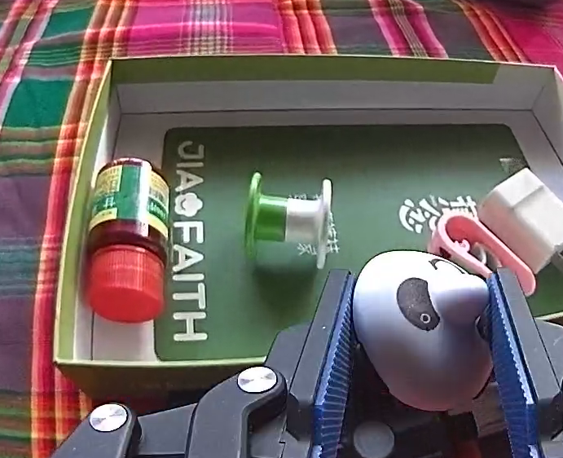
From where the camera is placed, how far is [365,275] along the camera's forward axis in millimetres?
116

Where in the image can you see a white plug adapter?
[530,220]

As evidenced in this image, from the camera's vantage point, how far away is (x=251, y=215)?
0.617 feet

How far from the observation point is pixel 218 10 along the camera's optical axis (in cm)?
31.0

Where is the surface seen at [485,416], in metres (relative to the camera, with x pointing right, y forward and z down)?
(0.068, 0.160, 0.069)

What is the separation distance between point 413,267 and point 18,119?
0.23 meters

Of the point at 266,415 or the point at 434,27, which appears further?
the point at 434,27

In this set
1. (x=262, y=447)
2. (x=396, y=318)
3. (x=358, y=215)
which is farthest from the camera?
(x=358, y=215)

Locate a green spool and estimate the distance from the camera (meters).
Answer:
(289,220), 0.189 meters

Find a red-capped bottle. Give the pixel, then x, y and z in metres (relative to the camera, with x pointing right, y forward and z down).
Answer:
(130, 240), at (-0.054, 0.173, 0.005)

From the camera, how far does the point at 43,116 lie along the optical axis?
0.806 ft

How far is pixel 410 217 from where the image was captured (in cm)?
22.1

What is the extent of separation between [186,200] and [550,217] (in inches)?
6.36

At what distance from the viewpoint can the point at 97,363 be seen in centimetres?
14.0

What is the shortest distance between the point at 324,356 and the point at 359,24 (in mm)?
280

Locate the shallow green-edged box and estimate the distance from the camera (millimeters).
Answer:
[322,71], 237 millimeters

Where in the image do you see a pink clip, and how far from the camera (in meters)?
[468, 238], 0.201 meters

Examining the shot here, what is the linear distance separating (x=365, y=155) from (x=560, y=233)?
10.1cm

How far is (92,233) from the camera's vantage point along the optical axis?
0.575ft

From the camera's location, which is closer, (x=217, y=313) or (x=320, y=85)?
(x=217, y=313)

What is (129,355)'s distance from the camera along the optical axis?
0.581ft

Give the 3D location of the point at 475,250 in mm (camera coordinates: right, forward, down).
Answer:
(80, 198, 10)
